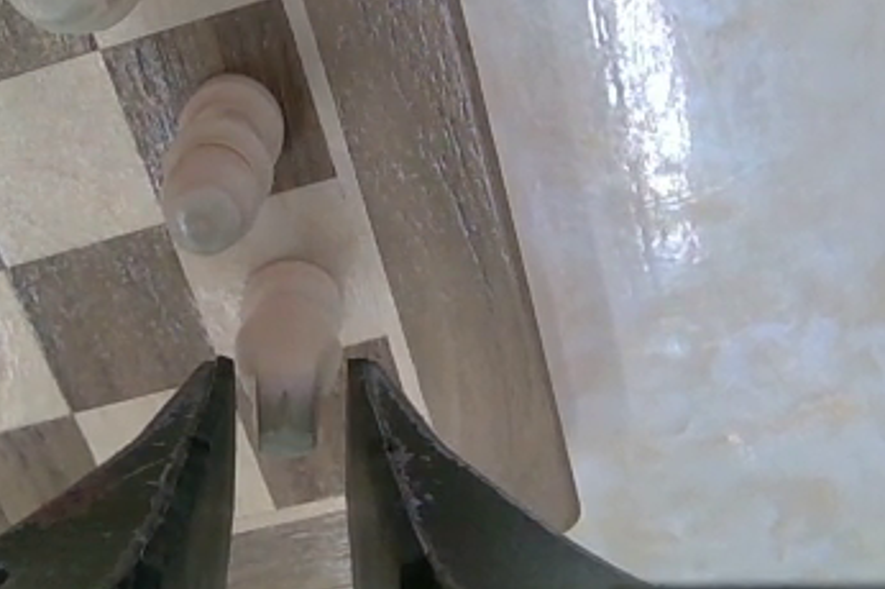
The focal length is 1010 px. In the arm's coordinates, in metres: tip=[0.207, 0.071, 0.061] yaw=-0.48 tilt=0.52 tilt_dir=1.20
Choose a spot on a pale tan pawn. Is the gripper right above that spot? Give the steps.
Pale tan pawn: at (292, 298)
Spot straight below the gripper: (291, 380)
Error right in the image ≈ -0.001 m
Error up in the image ≈ 0.006 m
Image right, in the arm's axes = (cos(yaw), sin(yaw)) = (cos(-0.48), sin(-0.48)) = (0.887, -0.462)
Image up, in the arm's axes = (-sin(yaw), cos(yaw)) = (0.462, 0.887)
Move = error right × image right + error up × image up = -0.001 × (0.887, -0.462) + 0.006 × (0.462, 0.887) = (0.002, 0.006) m
Goal = tip + move = (0.207, 0.071) + (0.002, 0.006) = (0.209, 0.077) m
Distance to move = √(0.002² + 0.006²) = 0.006 m
Lined up (within 0.02 m)? 0.006 < 0.02, so yes
